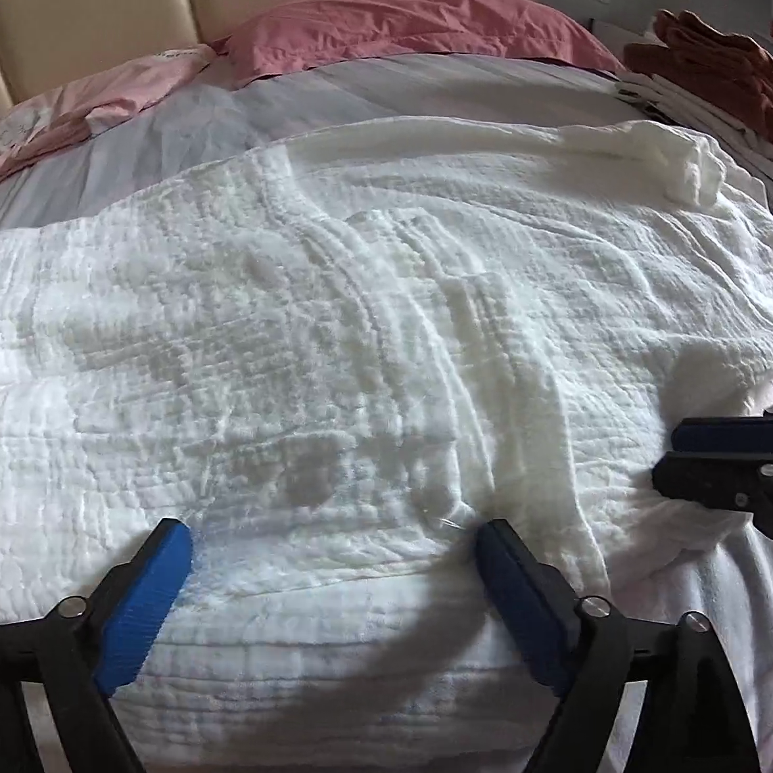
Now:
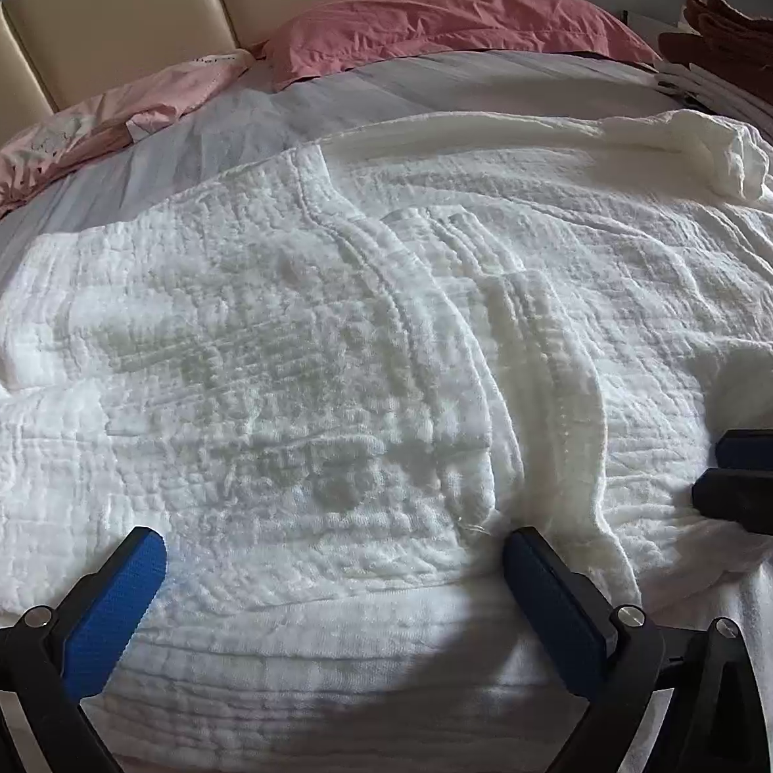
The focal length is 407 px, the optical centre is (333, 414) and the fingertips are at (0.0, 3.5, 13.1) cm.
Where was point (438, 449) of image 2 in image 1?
[406, 443]
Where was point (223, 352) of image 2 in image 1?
[192, 350]
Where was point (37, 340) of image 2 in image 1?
[0, 337]
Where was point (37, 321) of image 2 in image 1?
[0, 318]
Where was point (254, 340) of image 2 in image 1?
[224, 337]
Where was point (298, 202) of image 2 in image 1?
[262, 201]
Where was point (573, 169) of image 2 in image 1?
[532, 174]
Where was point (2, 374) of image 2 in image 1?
out of view
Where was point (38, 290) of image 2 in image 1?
[0, 287]
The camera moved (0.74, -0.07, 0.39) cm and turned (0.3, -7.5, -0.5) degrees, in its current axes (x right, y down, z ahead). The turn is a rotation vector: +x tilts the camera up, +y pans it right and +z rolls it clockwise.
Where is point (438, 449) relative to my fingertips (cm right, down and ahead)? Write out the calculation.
Same point in image 1: (406, 443)
Lens distortion: small
Without the rotation = (406, 443) rotated by (-0.3, 7.5, 0.5) degrees = (462, 447)
Shift in x = 462 - 438 = 24 px
Pixels from centre = 462 - 333 = 129 px
Depth = (focal length * move right - pixels from centre * move ahead) / shift = (407 * 0.74 - 129 * 0.39) / 24 = (301.18 - 50.31) / 24 = 250.87 / 24 = 10.5 cm
Right of the camera = (x - centre x) * depth / focal length = (438 - 333) * 10.5 / 407 = 2.7 cm
Down from the camera = (y - centre y) * depth / focal length = (449 - 414) * 10.5 / 407 = 0.9 cm
From the fingertips = (right, down, depth) - fingertips = (2.7, 0.9, 10.5) - (0.0, 3.5, 13.1) = (2.7, -2.6, -2.6) cm
Is that point where the fingertips would close? no
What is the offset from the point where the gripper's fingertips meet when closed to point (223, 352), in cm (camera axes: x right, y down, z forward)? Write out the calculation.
Same point in image 1: (192, 350)
Lens distortion: too large to triangulate
Depth ~ 14.7 cm
Right of the camera = (x - centre x) * depth / focal length = (223 - 333) * 14.7 / 407 = -4.0 cm
Down from the camera = (y - centre y) * depth / focal length = (352 - 414) * 14.7 / 407 = -2.2 cm
From the fingertips = (right, down, depth) - fingertips = (-4.0, -2.2, 14.7) - (0.0, 3.5, 13.1) = (-4.0, -5.7, 1.6) cm
Is that point where the fingertips would close? no
